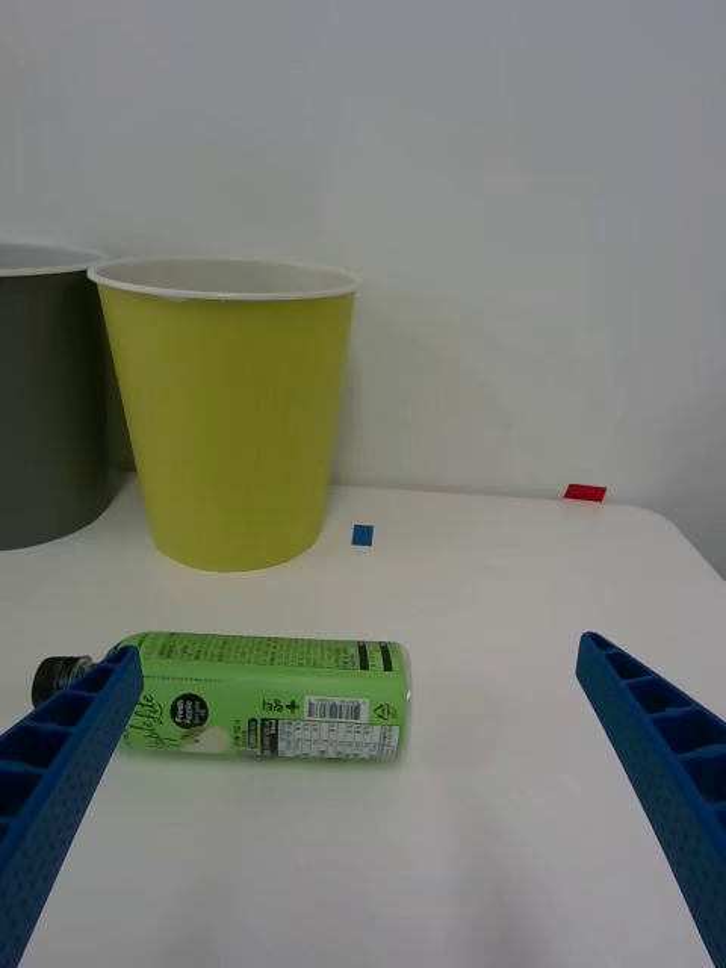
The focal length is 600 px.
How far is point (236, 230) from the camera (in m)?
0.547
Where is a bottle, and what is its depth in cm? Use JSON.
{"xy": [188, 690], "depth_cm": 30.9}
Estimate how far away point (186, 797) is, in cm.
31.0
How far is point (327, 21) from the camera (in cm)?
47.1
